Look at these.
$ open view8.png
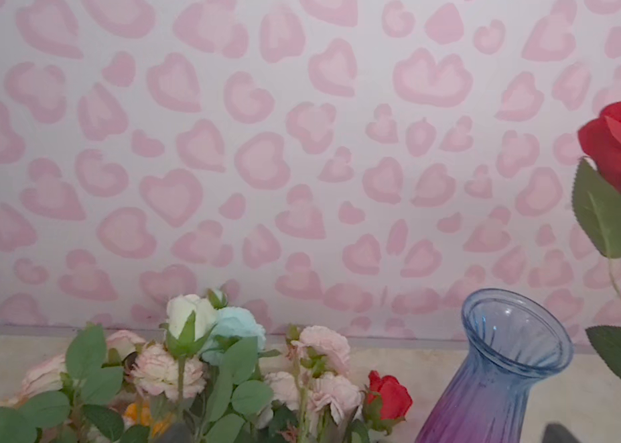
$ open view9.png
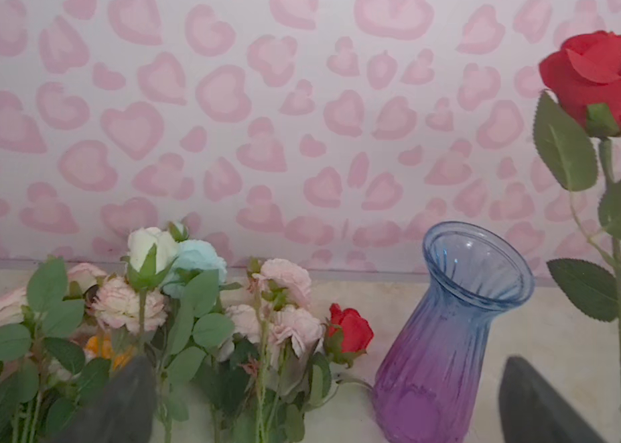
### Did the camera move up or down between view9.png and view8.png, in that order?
Up

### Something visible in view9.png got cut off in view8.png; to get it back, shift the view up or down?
Down

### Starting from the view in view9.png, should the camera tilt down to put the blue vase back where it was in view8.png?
No

